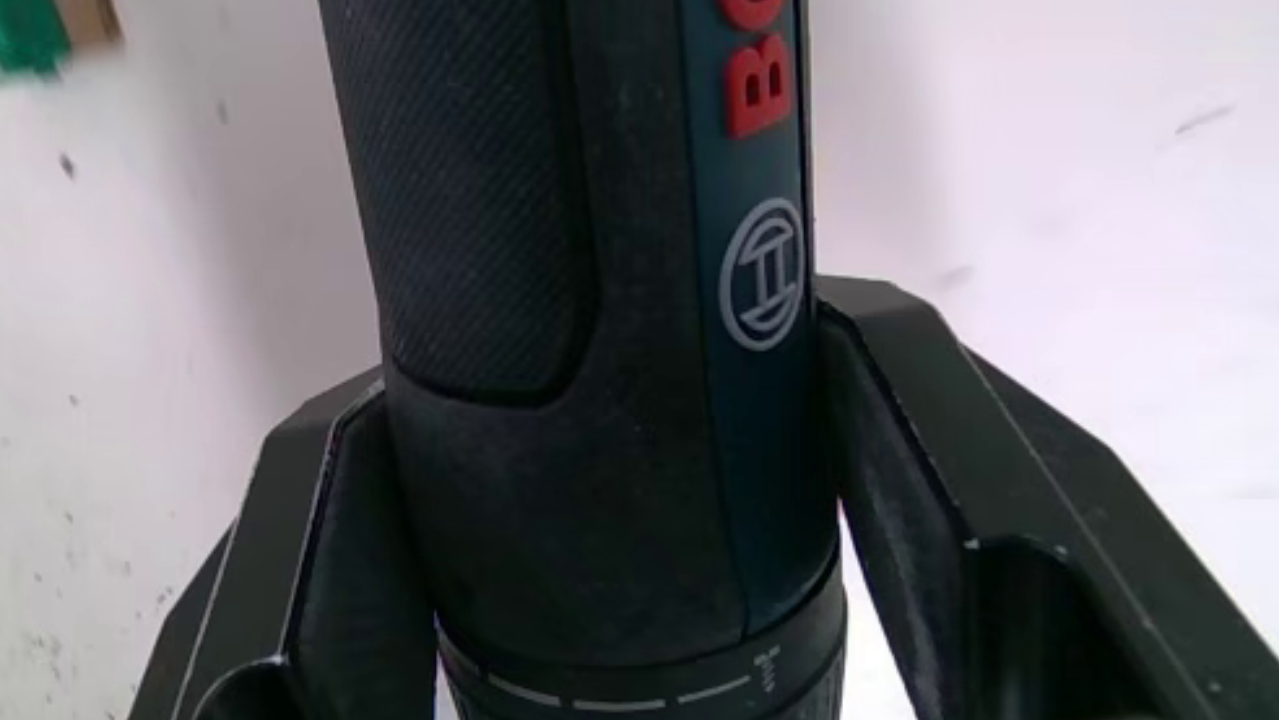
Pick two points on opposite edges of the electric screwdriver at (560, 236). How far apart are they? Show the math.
Physical size ≈ 3.2 cm
Opposite edges: (369, 247), (810, 222)
Size in pixels = √((810 − 369)² + (247 − 222)²) = 442 px
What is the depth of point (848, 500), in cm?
8.3
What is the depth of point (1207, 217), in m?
0.109
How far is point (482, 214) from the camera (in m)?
0.069
